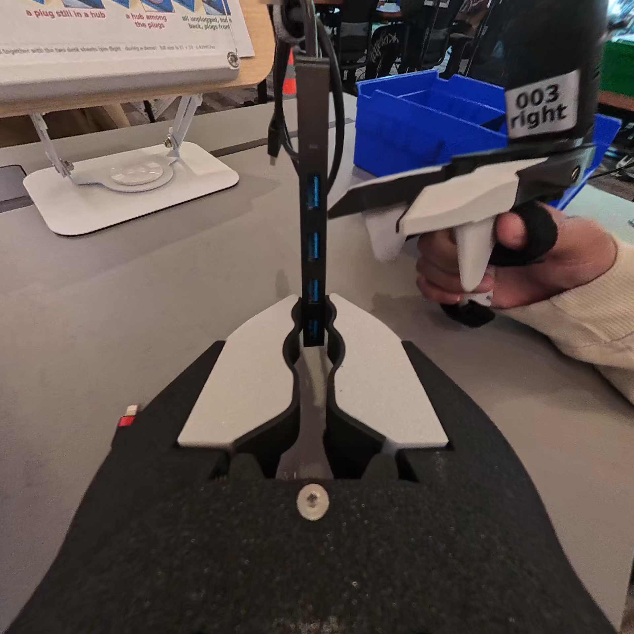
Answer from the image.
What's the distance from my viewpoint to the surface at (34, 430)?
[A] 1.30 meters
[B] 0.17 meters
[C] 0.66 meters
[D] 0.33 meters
B

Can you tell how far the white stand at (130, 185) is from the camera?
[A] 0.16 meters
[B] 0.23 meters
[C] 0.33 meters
C

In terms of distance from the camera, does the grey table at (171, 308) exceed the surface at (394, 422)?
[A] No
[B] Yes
B

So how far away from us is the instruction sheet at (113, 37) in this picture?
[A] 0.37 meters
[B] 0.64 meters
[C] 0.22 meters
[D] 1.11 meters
C

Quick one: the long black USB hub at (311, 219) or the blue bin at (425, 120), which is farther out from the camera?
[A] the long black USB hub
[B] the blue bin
B

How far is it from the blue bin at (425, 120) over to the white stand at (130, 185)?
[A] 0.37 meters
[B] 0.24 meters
A

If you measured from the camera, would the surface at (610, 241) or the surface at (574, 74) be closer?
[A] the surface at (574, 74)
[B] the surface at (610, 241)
A

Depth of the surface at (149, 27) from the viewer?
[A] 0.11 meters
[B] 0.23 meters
B

